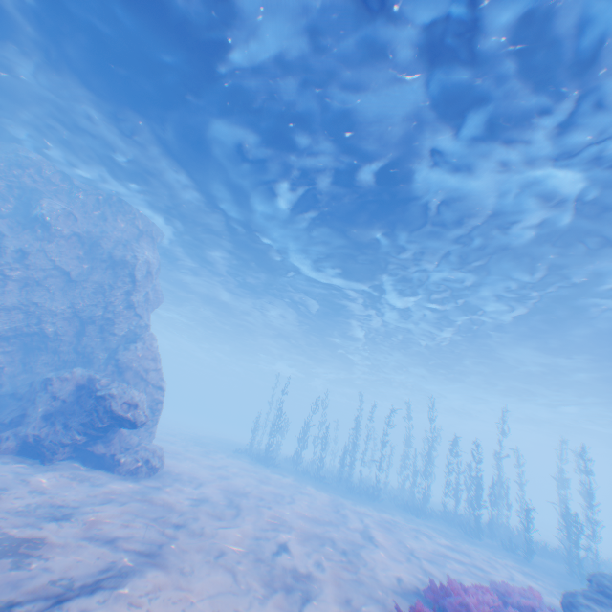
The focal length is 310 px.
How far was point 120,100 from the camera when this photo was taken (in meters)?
11.7

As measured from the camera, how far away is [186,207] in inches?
671

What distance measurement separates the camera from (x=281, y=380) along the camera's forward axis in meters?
70.8

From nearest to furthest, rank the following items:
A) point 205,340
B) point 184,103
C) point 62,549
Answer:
point 62,549, point 184,103, point 205,340

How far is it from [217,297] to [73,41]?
21.2m

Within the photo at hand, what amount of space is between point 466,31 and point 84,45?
11645 millimetres

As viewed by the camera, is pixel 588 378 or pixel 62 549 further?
pixel 588 378

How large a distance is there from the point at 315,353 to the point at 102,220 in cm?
2807

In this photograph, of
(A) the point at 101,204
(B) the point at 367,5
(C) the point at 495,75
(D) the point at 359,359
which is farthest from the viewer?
(D) the point at 359,359

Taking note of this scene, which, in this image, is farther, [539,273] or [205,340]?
[205,340]

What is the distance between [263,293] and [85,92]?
16332 millimetres

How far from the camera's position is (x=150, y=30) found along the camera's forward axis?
913 centimetres

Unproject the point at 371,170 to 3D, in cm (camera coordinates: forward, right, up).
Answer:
(1169, 250, 517)

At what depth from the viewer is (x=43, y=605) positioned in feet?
14.2

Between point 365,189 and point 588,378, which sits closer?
point 365,189

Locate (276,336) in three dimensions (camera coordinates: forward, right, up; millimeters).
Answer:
(36906, -3518, -3633)

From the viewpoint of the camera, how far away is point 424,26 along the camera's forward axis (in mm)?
7465

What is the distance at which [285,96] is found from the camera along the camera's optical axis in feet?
32.5

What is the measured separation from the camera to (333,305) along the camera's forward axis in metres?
24.2

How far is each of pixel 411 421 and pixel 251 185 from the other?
79.2m

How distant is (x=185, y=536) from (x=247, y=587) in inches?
94.7

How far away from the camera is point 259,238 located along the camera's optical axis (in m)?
18.1

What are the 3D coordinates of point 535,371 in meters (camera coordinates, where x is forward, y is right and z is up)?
(26.05, 19.49, -5.58)
